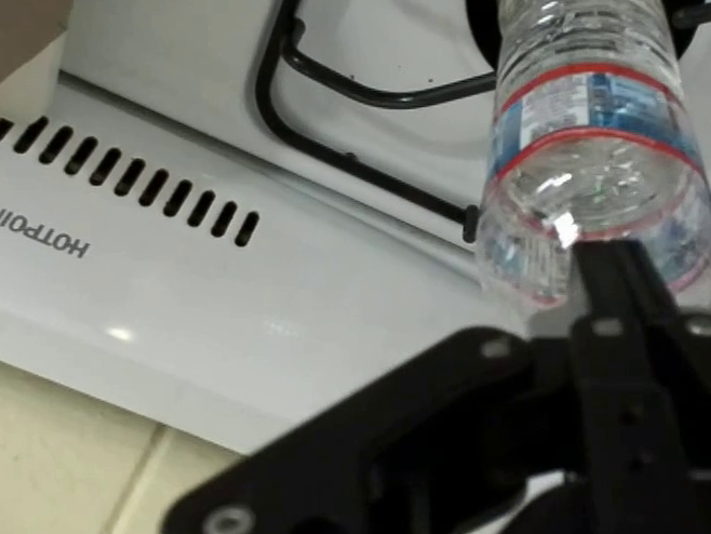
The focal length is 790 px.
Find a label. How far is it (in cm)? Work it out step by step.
Pixel: (590, 99)
Edge pixels: (495, 124), (687, 117)
Apparent span = sqrt((687 - 495)^2 + (124 - 117)^2) = 192 px
Actual span: about 5.3 cm
Depth = focal length * actual span / apparent span = 790 * 5.3 / 192 = 21.8 cm
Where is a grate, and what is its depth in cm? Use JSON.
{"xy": [163, 191], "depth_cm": 34.5}
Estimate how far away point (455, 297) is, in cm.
38.4
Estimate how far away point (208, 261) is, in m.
0.34
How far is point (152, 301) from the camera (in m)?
0.32
